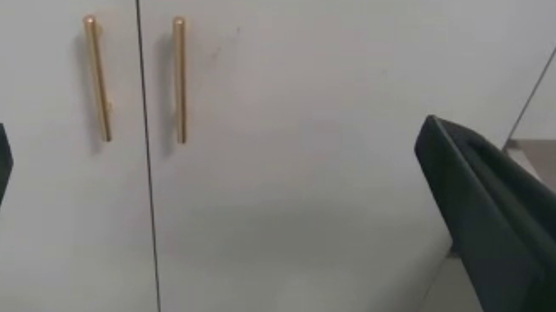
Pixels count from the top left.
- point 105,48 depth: 0.535 m
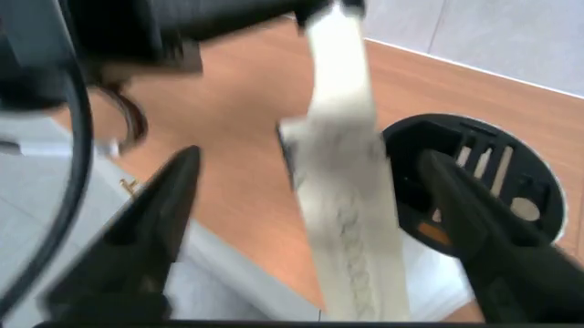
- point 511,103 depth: 0.602 m
